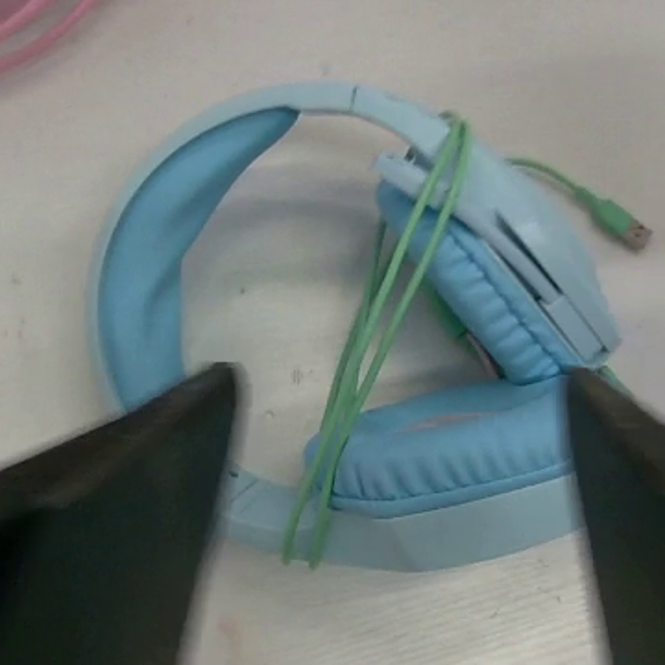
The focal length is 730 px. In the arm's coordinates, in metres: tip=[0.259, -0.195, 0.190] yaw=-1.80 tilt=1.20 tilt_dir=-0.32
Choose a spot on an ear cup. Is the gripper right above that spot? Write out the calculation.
Ear cup: at (477, 285)
Spot straight below the gripper: (346, 438)
Offset right in the picture ≈ 0.042 m
Offset up in the picture ≈ 0.052 m
Picture right, in the arm's axes = (cos(yaw), sin(yaw)) = (cos(-1.80), sin(-1.80)) = (-0.227, -0.974)
Picture up, in the arm's axes = (-sin(yaw), cos(yaw)) = (0.974, -0.227)
Move = offset right × picture right + offset up × picture up = 0.042 × (-0.227, -0.974) + 0.052 × (0.974, -0.227) = (0.041, -0.053) m
Target = tip + move = (0.259, -0.195) + (0.041, -0.053) = (0.300, -0.248) m
Length of the move = √(0.041² + (-0.053)²) = 0.067 m
Lined up (within 0.02 m)? 0.067 ≥ 0.02, so no
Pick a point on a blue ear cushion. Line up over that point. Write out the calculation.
Blue ear cushion: at (484, 440)
Spot straight below the gripper: (346, 438)
Offset right in the picture ≈ 0.040 m
Offset up in the picture ≈ -0.003 m
Picture right, in the arm's axes = (cos(yaw), sin(yaw)) = (cos(-1.80), sin(-1.80)) = (-0.227, -0.974)
Picture up, in the arm's axes = (-sin(yaw), cos(yaw)) = (0.974, -0.227)
Move = offset right × picture right + offset up × picture up = 0.040 × (-0.227, -0.974) + (-0.003) × (0.974, -0.227) = (-0.012, -0.038) m
Target = tip + move = (0.259, -0.195) + (-0.012, -0.038) = (0.247, -0.233) m
Length of the move = √((-0.012)² + (-0.038)²) = 0.040 m
Lined up before the move (within 0.02 m)? 0.040 ≥ 0.02, so no
